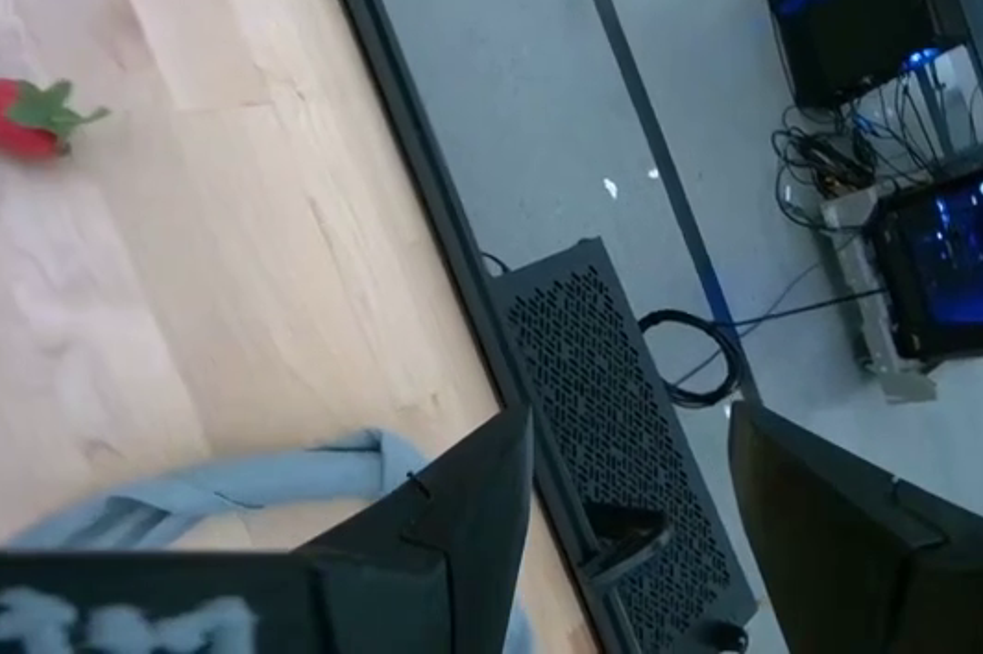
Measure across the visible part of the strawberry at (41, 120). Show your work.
Actual size ≈ 3.2 cm
Edges: (40, 160), (42, 90)
Size in pixels = √((42 - 40)² + (160 - 90)²) = 70 px
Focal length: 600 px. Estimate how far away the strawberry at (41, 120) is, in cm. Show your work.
Distance = focal length · actual size / size in pixels = 600 · 3.2 / 70 = 27.4 cm
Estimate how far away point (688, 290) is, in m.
1.743
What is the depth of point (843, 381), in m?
2.094
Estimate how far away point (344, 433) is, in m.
0.344
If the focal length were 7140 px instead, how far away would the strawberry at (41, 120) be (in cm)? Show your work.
Distance = focal length · actual size / size in pixels = 7140 · 3.2 / 70 = 326.4 cm
